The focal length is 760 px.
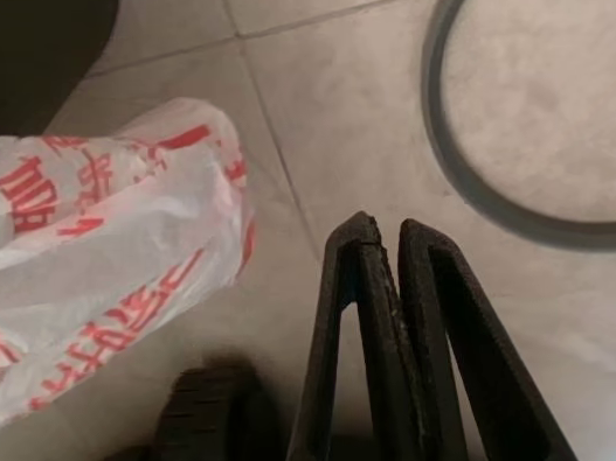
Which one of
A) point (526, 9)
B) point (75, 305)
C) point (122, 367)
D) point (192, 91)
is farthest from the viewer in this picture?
point (122, 367)

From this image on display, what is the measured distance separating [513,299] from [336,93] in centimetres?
22.1

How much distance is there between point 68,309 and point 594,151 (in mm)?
366

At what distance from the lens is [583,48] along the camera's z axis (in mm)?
475

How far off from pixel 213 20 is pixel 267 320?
258 mm

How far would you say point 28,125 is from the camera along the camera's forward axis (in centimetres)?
37.0

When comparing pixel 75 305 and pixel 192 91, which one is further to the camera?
pixel 192 91

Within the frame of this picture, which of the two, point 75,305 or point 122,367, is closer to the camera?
point 75,305

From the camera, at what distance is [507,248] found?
568mm

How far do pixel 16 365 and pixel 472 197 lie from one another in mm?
332

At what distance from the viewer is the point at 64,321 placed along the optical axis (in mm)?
324

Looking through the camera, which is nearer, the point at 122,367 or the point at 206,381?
the point at 206,381

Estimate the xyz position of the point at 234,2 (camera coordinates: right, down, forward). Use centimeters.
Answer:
(-4.7, -14.5, 49.2)

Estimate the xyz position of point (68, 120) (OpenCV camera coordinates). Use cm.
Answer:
(-17.3, -7.9, 55.6)

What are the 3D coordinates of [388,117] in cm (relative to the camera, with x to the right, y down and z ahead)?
(5.6, -7.7, 52.2)

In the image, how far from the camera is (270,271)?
2.009 feet

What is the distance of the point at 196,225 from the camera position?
0.36 meters

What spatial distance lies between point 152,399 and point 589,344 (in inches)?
15.84

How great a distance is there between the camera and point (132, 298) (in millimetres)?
346

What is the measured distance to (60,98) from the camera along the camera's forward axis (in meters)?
0.44

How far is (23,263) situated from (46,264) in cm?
1.1

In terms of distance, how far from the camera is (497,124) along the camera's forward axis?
51.3 centimetres

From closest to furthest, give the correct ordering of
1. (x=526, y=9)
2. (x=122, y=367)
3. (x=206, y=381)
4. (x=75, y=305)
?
1. (x=75, y=305)
2. (x=526, y=9)
3. (x=206, y=381)
4. (x=122, y=367)
